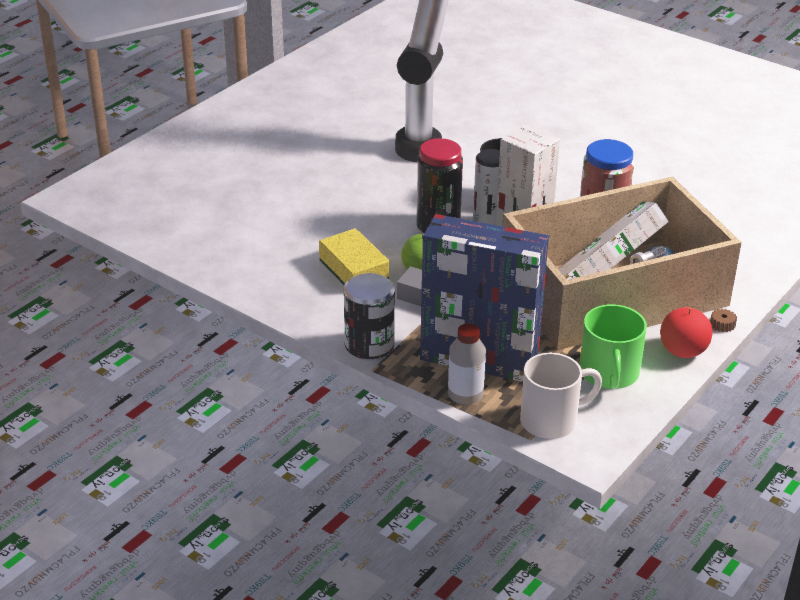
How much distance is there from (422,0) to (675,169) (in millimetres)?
549

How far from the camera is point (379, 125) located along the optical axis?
8.602 ft

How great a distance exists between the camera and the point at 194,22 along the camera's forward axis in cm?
339.5

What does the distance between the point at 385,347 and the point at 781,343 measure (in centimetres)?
138.3

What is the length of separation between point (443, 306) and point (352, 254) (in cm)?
27.1

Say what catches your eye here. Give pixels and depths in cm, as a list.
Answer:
- bolt (648,255): 214.9 cm
- gear (723,320): 212.9 cm

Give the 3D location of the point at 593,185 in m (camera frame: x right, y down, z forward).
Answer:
(0.315, -0.186, 2.291)

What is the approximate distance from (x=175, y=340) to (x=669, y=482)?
3.675 feet

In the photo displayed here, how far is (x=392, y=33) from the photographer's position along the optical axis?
2.926 m

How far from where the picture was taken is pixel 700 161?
252.9 cm

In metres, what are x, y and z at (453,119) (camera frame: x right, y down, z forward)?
(0.100, -0.339, 2.642)

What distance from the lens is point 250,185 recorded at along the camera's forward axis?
2.452m

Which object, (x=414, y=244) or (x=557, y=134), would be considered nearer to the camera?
(x=414, y=244)

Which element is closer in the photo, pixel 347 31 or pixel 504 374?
pixel 504 374

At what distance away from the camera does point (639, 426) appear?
1.962 m

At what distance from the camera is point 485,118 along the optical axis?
2646 millimetres

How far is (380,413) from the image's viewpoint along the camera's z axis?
2.938m

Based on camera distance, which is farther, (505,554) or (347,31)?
(347,31)
